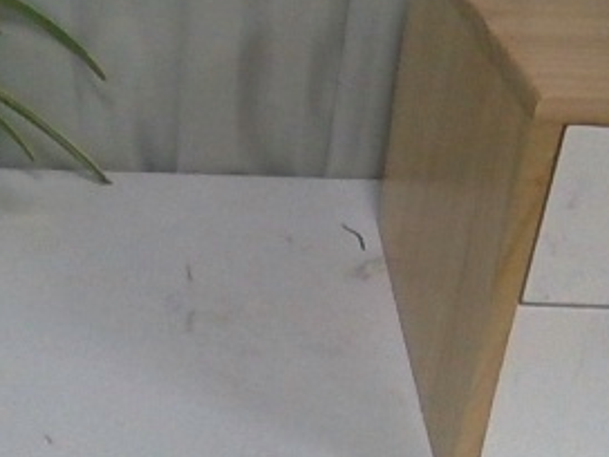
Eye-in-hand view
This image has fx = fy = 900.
distance camera to pixel <169, 355>:
517 millimeters.
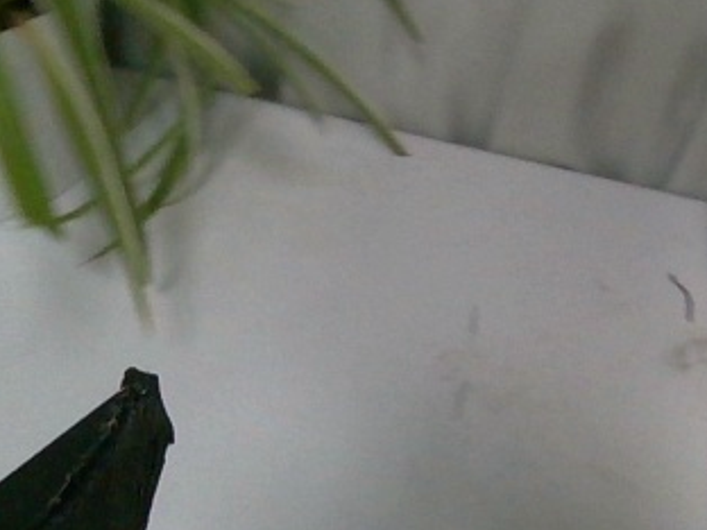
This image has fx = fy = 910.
distance camera to pixel <297, 515>:
417 millimeters.
